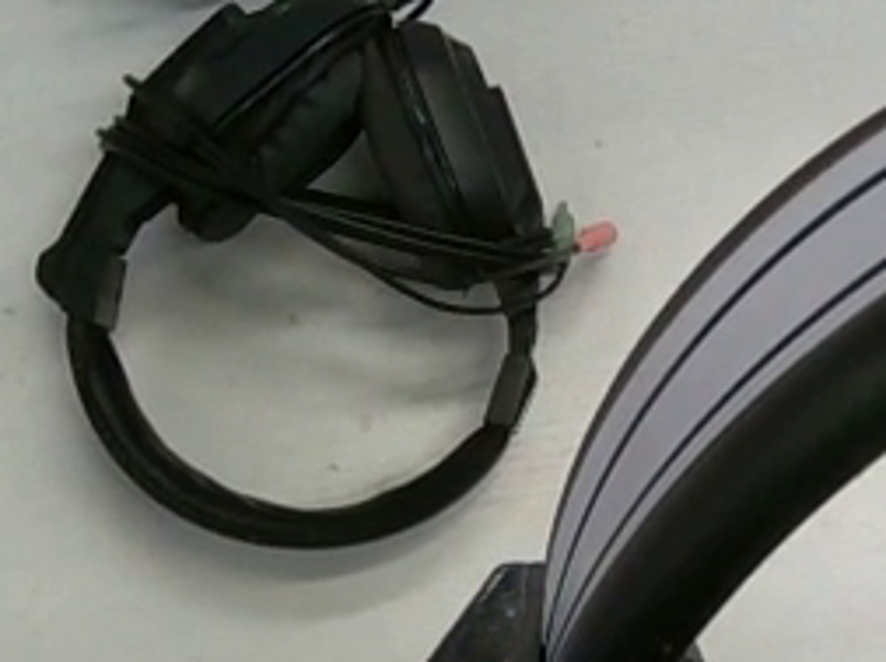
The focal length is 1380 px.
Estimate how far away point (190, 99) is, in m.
0.425
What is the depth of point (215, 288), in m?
0.484
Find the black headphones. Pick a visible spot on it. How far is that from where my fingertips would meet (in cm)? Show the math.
Where the fingertips would meet: pixel (589, 602), depth ≈ 14.9 cm
Black headphones: pixel (271, 92), depth ≈ 42.1 cm
Ahead = object depth − fingertip depth = 42.1 − 14.9 = 27.2 cm
Right of the fingertips ≈ -10.8 cm
Down from the fingertips ≈ -12.6 cm
Total distance = √(ahead² + right² + down²) = √(27.2² + (-10.8)² + (-12.6)²) = 31.9 cm
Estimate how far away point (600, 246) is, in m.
0.492
